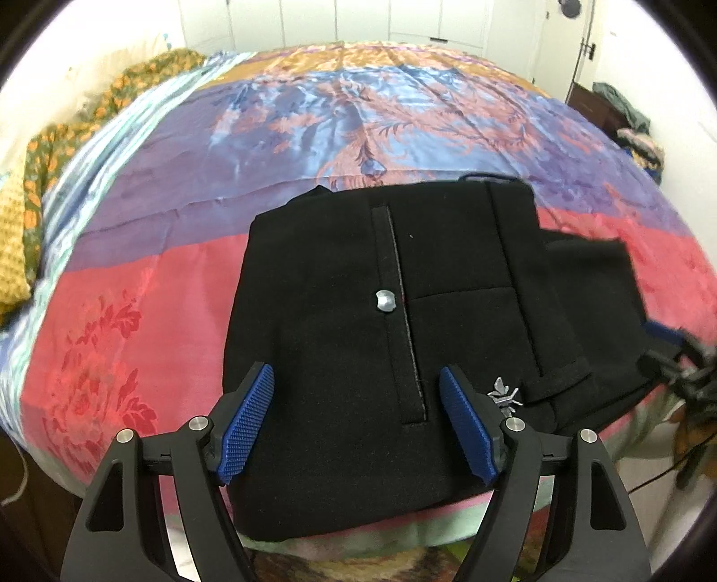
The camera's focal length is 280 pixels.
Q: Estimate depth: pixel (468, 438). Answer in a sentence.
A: The camera is 3.0 inches from pixel (468, 438).
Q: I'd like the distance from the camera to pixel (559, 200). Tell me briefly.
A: Around 10.3 inches.
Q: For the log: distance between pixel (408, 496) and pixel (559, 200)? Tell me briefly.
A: Roughly 14.2 inches in a straight line.
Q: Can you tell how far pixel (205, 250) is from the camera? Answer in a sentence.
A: I'd say 8.9 inches.
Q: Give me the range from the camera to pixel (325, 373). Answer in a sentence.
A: It's about 4.6 inches away.
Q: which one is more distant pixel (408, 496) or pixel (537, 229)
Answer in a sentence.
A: Pixel (537, 229) lies farther out.
